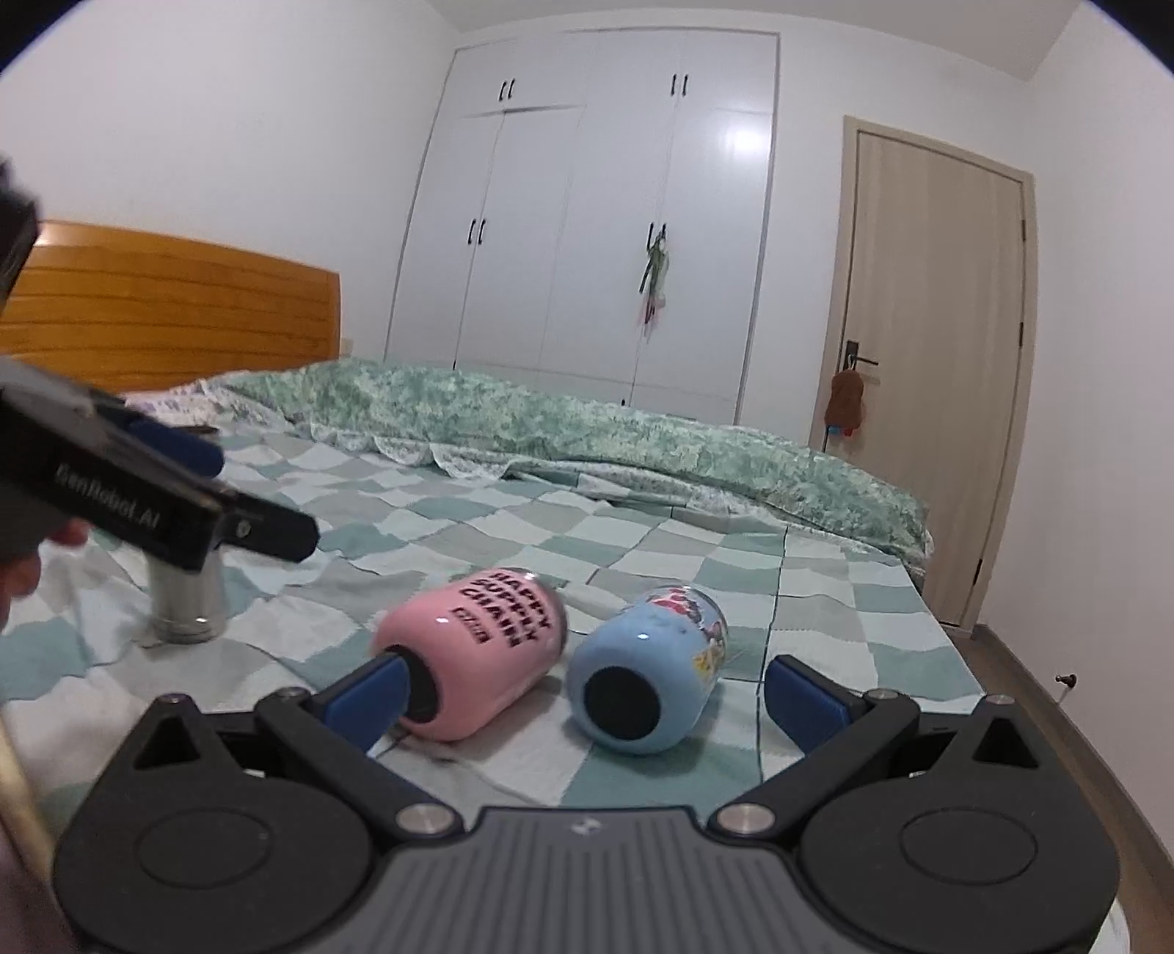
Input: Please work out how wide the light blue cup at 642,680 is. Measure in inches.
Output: Approximately 2.9 inches.
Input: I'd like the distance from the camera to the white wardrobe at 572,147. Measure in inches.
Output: Approximately 78.6 inches.
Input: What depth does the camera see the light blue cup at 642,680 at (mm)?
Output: Approximately 277 millimeters.
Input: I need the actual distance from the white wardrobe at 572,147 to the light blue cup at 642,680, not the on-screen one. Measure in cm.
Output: Approximately 247.6 centimeters.
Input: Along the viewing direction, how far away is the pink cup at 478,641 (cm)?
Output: Approximately 26.9 centimeters.
